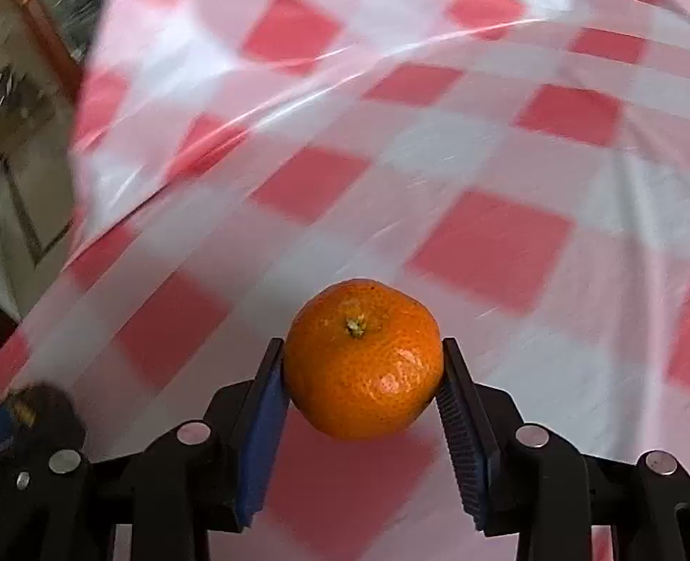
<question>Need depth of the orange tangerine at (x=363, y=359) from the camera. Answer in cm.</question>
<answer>Close to 9.6 cm.</answer>
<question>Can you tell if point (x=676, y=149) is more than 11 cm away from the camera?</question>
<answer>yep</answer>
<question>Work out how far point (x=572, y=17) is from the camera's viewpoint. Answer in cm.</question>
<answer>Depth: 29.1 cm.</answer>
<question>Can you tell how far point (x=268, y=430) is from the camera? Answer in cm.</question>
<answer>Close to 9.1 cm.</answer>
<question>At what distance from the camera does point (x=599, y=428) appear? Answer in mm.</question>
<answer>That's 120 mm.</answer>
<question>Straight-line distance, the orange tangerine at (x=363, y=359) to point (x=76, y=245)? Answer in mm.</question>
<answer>About 273 mm.</answer>
